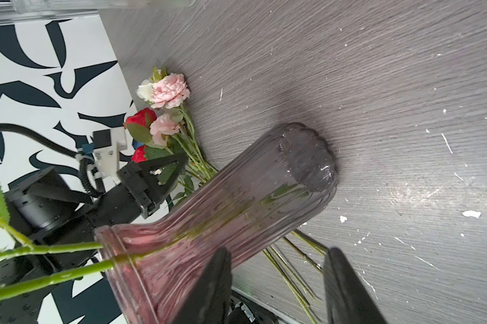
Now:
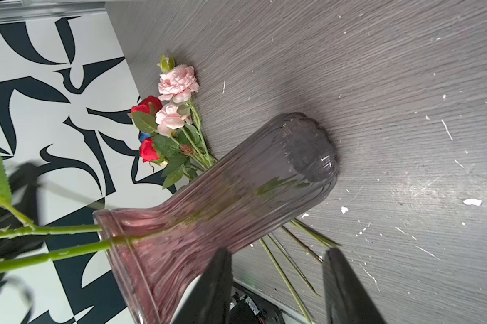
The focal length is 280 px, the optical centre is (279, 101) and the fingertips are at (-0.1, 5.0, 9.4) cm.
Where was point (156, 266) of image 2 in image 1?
[159, 284]
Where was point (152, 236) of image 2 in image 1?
[155, 254]
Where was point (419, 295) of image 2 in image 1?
[417, 304]
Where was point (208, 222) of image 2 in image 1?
[211, 237]
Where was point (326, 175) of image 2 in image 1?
[325, 186]
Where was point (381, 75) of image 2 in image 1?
[381, 88]
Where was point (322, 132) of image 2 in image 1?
[321, 142]
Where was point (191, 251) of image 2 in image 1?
[194, 267]
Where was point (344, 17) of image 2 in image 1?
[345, 30]
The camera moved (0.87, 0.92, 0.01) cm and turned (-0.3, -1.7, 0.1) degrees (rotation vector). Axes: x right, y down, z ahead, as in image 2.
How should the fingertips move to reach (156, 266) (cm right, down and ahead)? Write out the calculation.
Match in image 1: (159, 284)
Lens distortion: small
With the camera's turn undone = (159, 284) rotated by (0.3, 1.7, -0.1) degrees = (169, 280)
Parallax in y = 280 - 266 = 14 px
Pixels from centre = 280 - 101 = 179 px
Depth = (focal length × move down - pixels from centre × move ahead) / parallax = (280 × 0.92 - 179 × 0.01) / 14 = (257.6 - 1.79) / 14 = 255.81 / 14 = 18.3 cm
Right of the camera ≈ -8.0 cm
Down from the camera ≈ 10.1 cm
Offset = (right, down, depth) - fingertips = (-8.0, 10.1, 18.3) - (-0.1, 5.0, 9.4) = (-7.9, 5.1, 8.9) cm
Between the fingers? no
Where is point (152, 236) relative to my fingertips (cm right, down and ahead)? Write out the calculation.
Match in image 1: (155, 254)
Lens distortion: small
With the camera's turn undone = (155, 254) rotated by (0.3, 1.7, -0.1) degrees = (165, 250)
Parallax in y = 250 - 236 = 14 px
Pixels from centre = 250 - 101 = 149 px
Depth = (focal length × move down - pixels from centre × move ahead) / parallax = (280 × 0.92 - 149 × 0.01) / 14 = (257.6 - 1.49) / 14 = 256.11 / 14 = 18.3 cm
Right of the camera ≈ -8.3 cm
Down from the camera ≈ 8.3 cm
Offset = (right, down, depth) - fingertips = (-8.3, 8.3, 18.3) - (-0.1, 5.0, 9.4) = (-8.2, 3.3, 8.9) cm
Between the fingers? no
